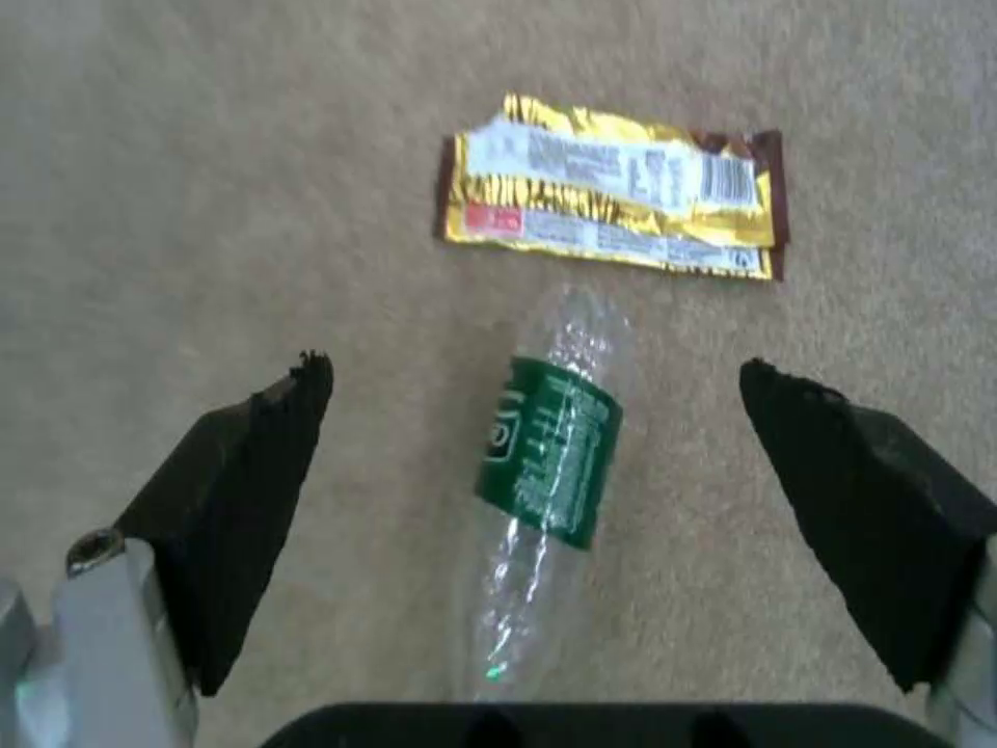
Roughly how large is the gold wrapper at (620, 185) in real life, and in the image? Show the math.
Actual size ≈ 21.0 cm
Opposite edges: (451, 163), (777, 206)
Size in pixels = √((777 − 451)² + (206 − 163)²) = 329 px
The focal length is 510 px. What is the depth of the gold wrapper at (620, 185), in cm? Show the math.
Distance from the camera = focal length × actual size ÷ size in pixels = 510 × 21.0 ÷ 329 = 32.6 cm
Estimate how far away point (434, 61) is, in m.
0.333
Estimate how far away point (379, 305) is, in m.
0.302
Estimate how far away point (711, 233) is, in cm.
32.1
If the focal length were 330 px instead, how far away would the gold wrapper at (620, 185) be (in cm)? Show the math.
Distance from the camera = focal length × actual size ÷ size in pixels = 330 × 21.0 ÷ 329 = 21.1 cm
